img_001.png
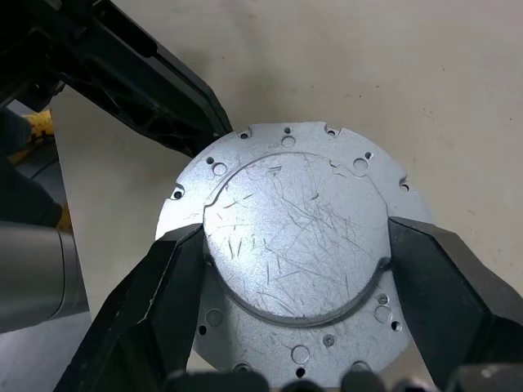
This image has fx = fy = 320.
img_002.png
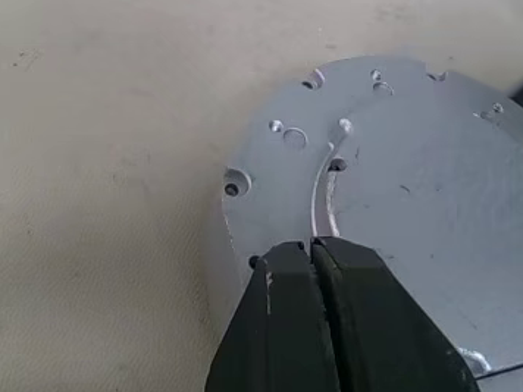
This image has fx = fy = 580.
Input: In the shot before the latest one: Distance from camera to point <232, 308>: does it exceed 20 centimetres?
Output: no
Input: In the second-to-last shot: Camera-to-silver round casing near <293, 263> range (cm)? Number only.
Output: 9.4
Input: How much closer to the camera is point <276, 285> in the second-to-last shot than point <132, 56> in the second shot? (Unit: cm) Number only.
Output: 6.0
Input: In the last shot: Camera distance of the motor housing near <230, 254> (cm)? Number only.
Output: 11.2
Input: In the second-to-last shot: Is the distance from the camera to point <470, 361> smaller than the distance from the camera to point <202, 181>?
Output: yes
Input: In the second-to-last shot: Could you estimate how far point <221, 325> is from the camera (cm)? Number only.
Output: 9.1
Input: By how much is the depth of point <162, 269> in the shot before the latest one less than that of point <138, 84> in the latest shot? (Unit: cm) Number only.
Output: 7.9
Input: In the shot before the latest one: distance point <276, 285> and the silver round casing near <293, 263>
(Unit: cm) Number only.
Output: 0.8
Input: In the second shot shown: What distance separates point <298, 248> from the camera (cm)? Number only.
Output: 10.5
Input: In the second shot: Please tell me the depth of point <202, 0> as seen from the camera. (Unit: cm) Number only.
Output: 16.6
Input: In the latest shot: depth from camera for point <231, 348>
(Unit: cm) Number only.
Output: 7.2
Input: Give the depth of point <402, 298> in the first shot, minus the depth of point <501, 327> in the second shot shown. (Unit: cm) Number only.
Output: -3.0
